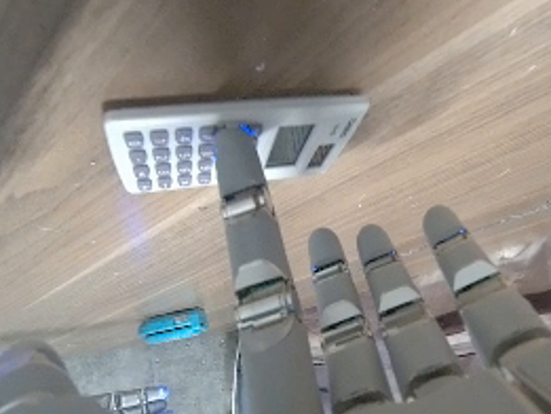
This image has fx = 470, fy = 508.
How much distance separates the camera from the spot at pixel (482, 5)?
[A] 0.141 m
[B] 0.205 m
A

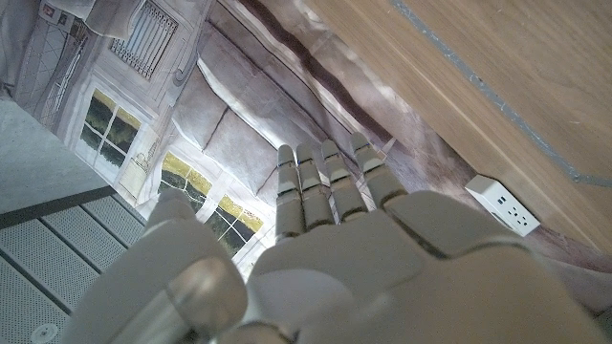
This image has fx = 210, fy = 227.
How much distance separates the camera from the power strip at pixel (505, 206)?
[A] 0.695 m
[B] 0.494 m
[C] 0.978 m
B

